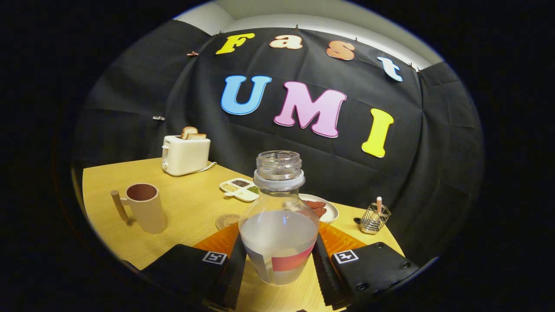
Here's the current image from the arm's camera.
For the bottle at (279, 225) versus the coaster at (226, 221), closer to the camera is the bottle.
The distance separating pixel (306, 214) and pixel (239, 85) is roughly 900 millimetres.
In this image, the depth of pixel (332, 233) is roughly 102 millimetres.
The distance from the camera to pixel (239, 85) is 729 millimetres.
